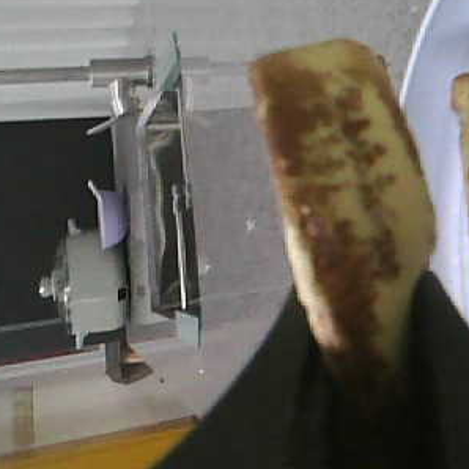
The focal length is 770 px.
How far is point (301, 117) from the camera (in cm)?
10.0
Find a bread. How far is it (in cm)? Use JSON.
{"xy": [354, 200], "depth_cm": 9.6}
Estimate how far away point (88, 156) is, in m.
2.006
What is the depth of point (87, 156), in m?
2.006
